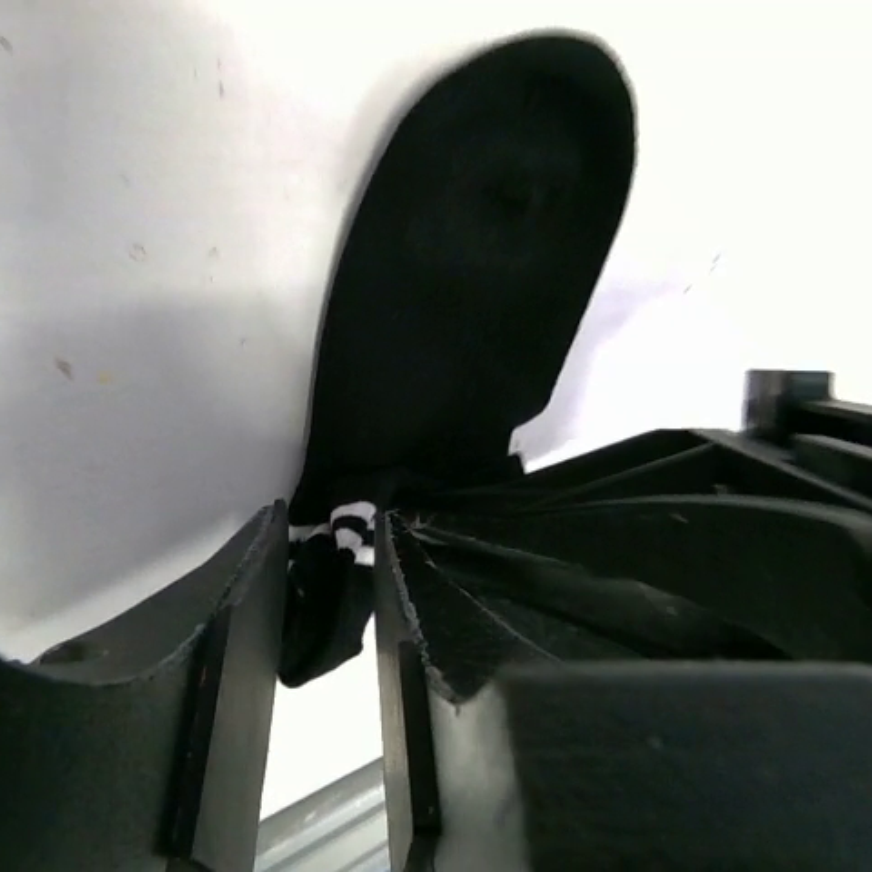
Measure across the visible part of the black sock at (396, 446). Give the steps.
Physical size ≈ 16.0 cm
Endpoints: (303, 682), (560, 37)
Size in the image = sqrt((560 - 303)^2 + (682 - 37)^2) = 694 px
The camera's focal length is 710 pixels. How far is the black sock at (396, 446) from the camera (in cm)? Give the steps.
Distance = focal length * physical size / size in the image = 710 * 16.0 / 694 = 16.4 cm
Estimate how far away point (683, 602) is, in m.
0.131
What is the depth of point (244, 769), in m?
0.106
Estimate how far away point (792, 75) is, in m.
0.227
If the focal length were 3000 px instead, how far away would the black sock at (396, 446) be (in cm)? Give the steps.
Distance = focal length * physical size / size in the image = 3000 * 16.0 / 694 = 69.2 cm
